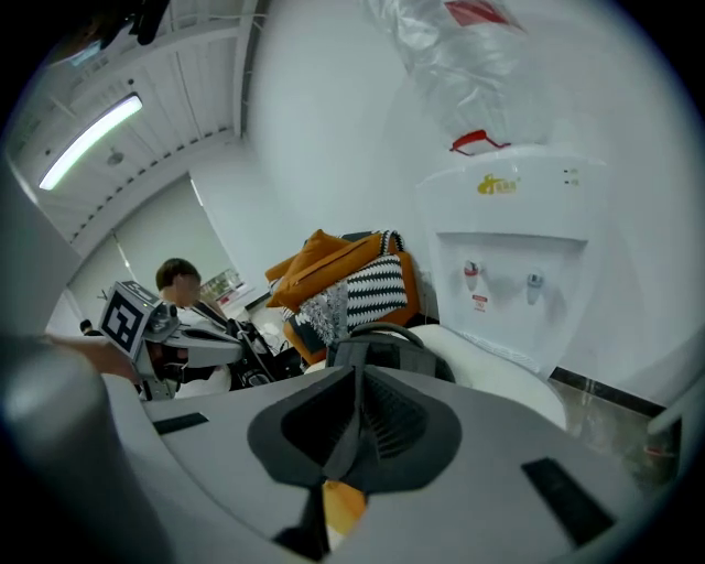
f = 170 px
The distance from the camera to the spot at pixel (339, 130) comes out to 66 cm.
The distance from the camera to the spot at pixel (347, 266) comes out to 70 cm.
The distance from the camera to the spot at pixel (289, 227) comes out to 226 cm.
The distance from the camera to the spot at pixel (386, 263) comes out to 72 cm.
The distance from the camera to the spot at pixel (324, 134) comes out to 76 cm.
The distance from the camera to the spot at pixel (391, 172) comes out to 61 cm.
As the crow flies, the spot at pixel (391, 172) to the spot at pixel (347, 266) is 44 cm.
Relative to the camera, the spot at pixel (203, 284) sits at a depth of 216 cm.
